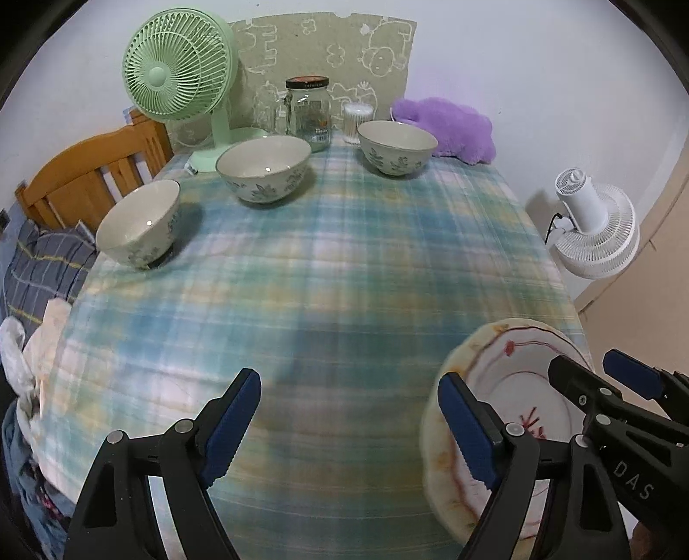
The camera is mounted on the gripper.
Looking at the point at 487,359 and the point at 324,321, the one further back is the point at 324,321.
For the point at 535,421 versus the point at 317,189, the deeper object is the point at 317,189.
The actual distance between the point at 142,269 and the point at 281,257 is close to one hundred ninety-one millimetres.
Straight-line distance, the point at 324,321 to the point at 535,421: two hundred fourteen millimetres.
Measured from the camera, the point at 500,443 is sixty-two millimetres away.
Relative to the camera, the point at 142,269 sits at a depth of two hundred seventy millimetres.
